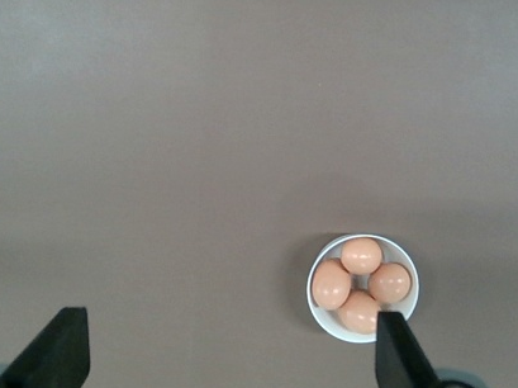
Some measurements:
Is the topmost egg at (360, 251) farther from the left or right edge of the photo?
left

Is there more horizontal room between the bowl at (394, 254) and the left edge of the photo than between it and the right edge?
yes

